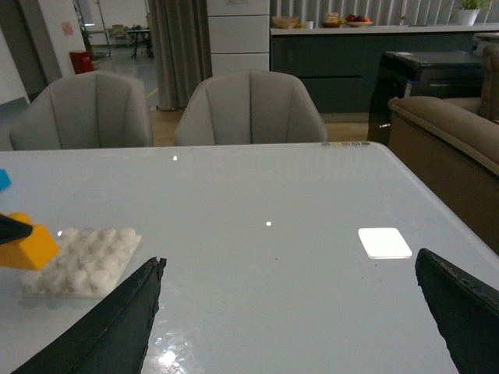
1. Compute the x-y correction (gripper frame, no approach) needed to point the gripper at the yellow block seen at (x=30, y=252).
8.8 in left, 5.3 in down.
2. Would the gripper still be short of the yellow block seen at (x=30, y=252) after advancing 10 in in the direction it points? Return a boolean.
False
